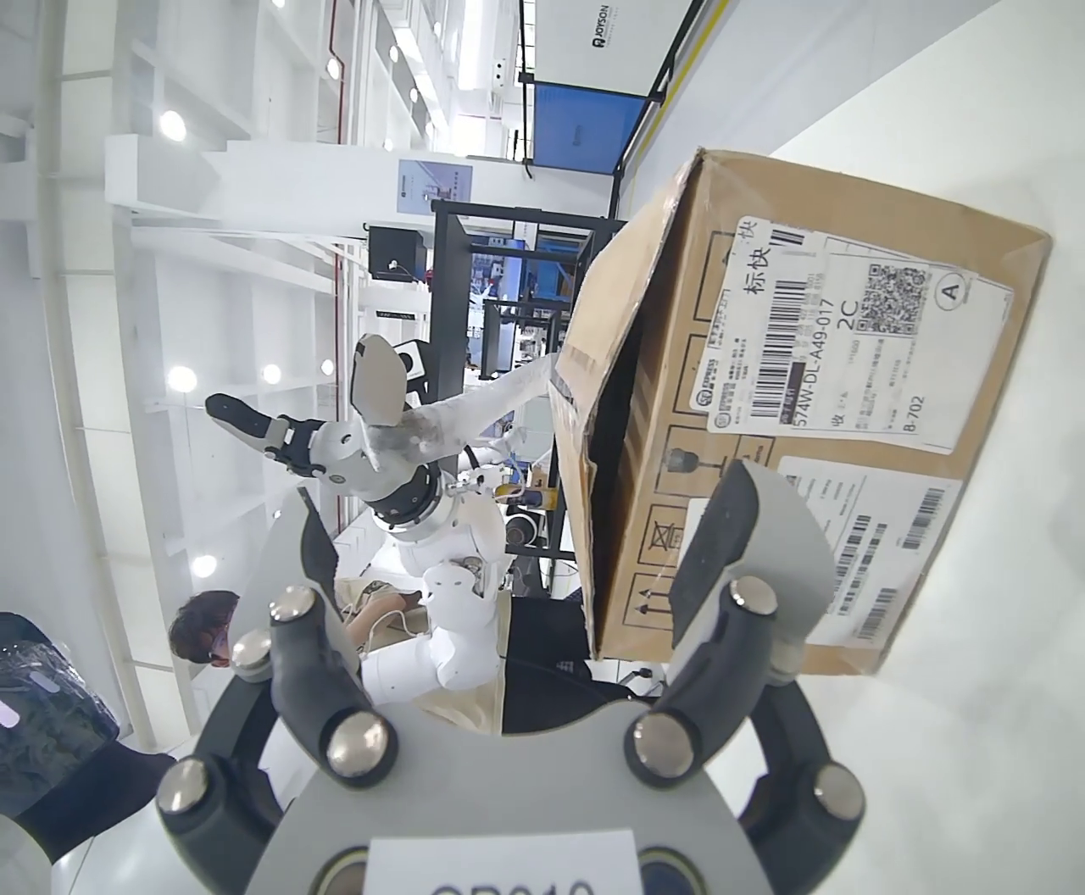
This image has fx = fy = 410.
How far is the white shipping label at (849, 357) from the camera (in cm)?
16.7
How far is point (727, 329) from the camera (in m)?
0.17
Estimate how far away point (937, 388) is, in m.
0.17
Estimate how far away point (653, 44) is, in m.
2.37
